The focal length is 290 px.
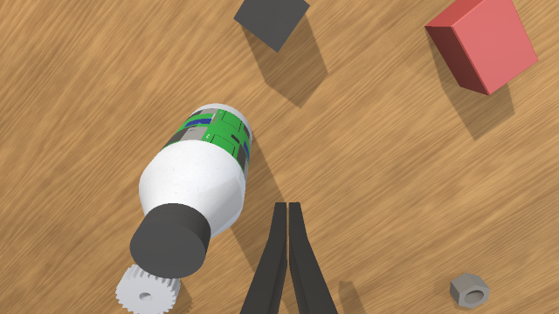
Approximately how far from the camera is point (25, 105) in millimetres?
222

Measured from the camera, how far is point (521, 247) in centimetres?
30.4

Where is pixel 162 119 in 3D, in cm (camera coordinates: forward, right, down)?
(23.1, -9.4, -3.0)

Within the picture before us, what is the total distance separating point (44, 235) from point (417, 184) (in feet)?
1.172

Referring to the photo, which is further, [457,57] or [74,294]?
[74,294]

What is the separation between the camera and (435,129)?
0.244 m

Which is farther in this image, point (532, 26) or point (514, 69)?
point (532, 26)

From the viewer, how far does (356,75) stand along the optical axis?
22.2 centimetres

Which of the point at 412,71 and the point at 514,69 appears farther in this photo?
the point at 412,71

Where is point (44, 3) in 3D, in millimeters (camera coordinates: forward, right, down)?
(194, -159, -104)

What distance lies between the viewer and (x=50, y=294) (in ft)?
1.001

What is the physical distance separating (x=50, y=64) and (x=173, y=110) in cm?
9.1

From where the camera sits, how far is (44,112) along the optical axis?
0.735 ft

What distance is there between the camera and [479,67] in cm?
18.9

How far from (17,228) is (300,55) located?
0.303 meters

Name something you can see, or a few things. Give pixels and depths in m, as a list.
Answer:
- block [482, 43]: 0.183 m
- nut [466, 286]: 0.306 m
- gear [148, 283]: 0.279 m
- cube [271, 19]: 0.173 m
- bottle [192, 191]: 0.129 m

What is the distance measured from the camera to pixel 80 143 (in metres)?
0.236

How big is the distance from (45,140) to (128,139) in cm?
6.7
